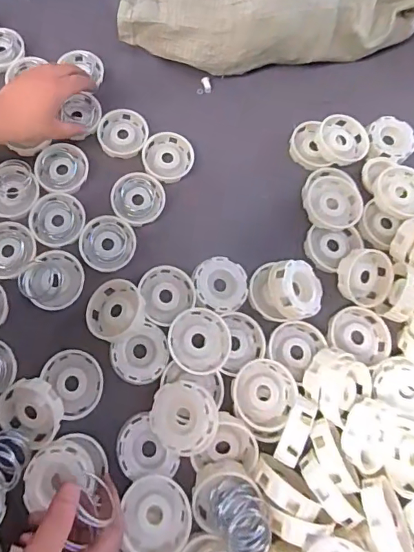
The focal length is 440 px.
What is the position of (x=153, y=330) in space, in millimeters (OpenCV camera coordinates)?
(-60, 47, 477)

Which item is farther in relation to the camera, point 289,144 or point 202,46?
point 289,144

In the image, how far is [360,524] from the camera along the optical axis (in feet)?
1.49

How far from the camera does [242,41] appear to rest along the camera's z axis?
0.49m

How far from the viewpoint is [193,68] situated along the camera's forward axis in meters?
0.54

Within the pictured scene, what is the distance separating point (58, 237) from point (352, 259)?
0.32 m

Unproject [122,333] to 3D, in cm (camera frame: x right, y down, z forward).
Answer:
(-8.8, 4.9, 45.3)

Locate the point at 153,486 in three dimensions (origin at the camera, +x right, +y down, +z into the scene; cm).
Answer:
(-5.4, 17.6, 44.4)

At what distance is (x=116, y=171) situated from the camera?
511mm

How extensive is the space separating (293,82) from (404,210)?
0.21 meters

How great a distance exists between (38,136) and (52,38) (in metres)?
0.22

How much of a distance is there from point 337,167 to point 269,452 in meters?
0.32

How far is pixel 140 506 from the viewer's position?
43.5cm

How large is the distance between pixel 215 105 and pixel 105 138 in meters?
0.15

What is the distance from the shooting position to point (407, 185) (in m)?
0.55

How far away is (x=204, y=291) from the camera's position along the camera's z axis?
1.610 feet

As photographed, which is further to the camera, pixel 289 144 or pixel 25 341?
pixel 289 144

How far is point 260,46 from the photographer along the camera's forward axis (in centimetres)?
49.6

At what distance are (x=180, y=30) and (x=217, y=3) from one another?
0.171 feet

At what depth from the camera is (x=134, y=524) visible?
445mm
